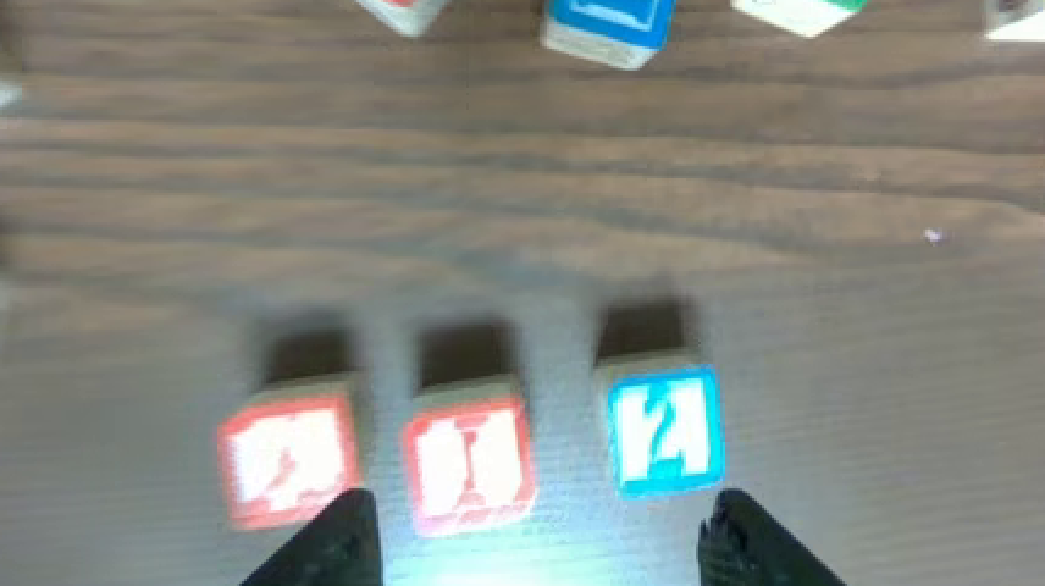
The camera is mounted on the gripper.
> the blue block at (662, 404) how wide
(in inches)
~1.2 in
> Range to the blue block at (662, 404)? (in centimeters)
~21.3 cm
